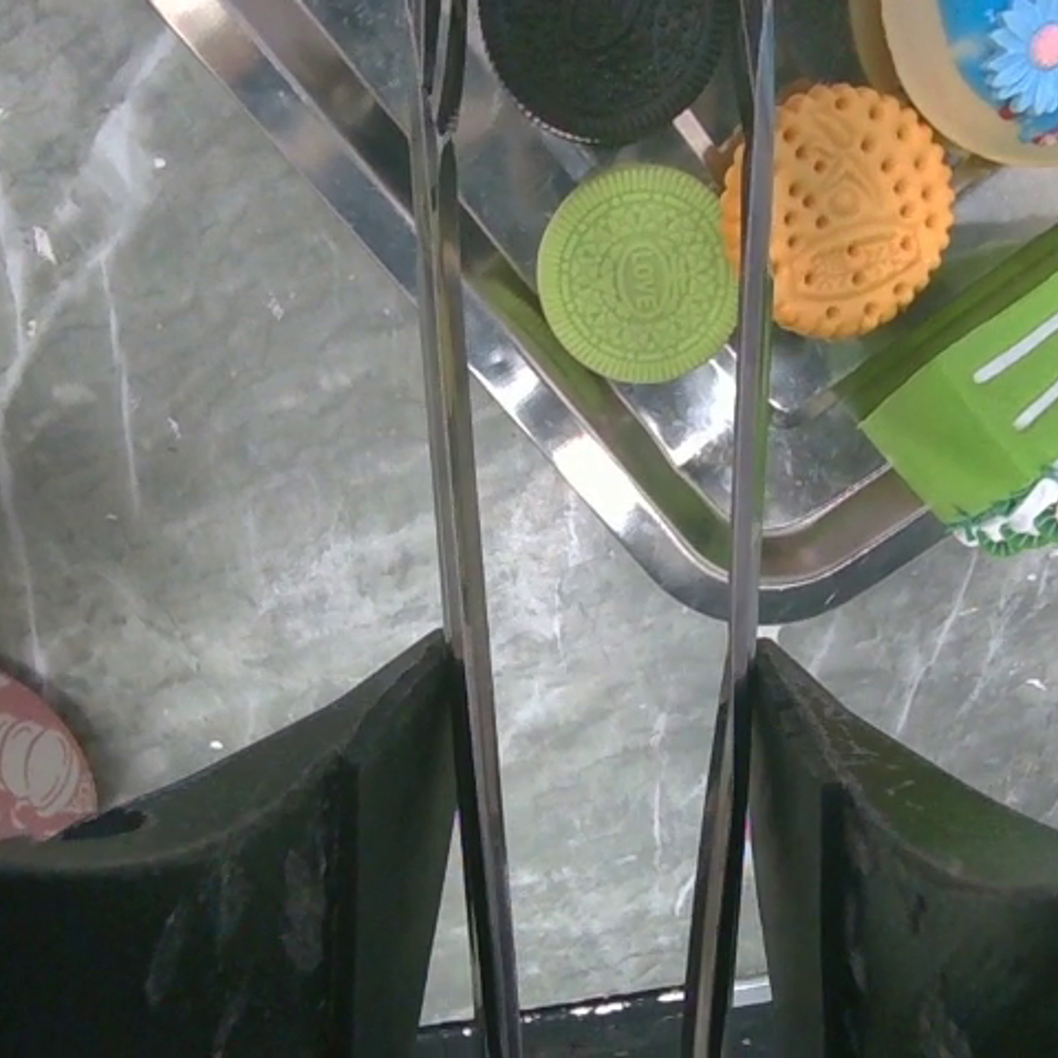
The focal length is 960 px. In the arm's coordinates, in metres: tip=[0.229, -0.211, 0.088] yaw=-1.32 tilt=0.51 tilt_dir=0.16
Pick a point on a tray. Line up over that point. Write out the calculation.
Tray: at (594, 474)
Spot straight below the gripper: (602, 488)
Error right in the image ≈ -0.002 m
Error up in the image ≈ 0.003 m
Image right, in the arm's axes = (cos(yaw), sin(yaw)) = (cos(-1.32), sin(-1.32)) = (0.248, -0.969)
Image up, in the arm's axes = (-sin(yaw), cos(yaw)) = (0.969, 0.248)
Move = error right × image right + error up × image up = -0.002 × (0.248, -0.969) + 0.003 × (0.969, 0.248) = (0.002, 0.003) m
Goal = tip + move = (0.229, -0.211) + (0.002, 0.003) = (0.231, -0.208) m
Length of the move = √(0.002² + 0.003²) = 0.004 m
Lined up already (within 0.02 m)? 0.004 < 0.02, so yes
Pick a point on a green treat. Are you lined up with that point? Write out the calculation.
Green treat: at (635, 272)
Spot straight below the gripper: (602, 488)
Error right in the image ≈ 0.007 m
Error up in the image ≈ 0.049 m
Image right, in the arm's axes = (cos(yaw), sin(yaw)) = (cos(-1.32), sin(-1.32)) = (0.248, -0.969)
Image up, in the arm's axes = (-sin(yaw), cos(yaw)) = (0.969, 0.248)
Move = error right × image right + error up × image up = 0.007 × (0.248, -0.969) + 0.049 × (0.969, 0.248) = (0.049, 0.005) m
Goal = tip + move = (0.229, -0.211) + (0.049, 0.005) = (0.278, -0.206) m
Length of the move = √(0.049² + 0.005²) = 0.049 m
Lined up (within 0.02 m)? 0.049 ≥ 0.02, so no
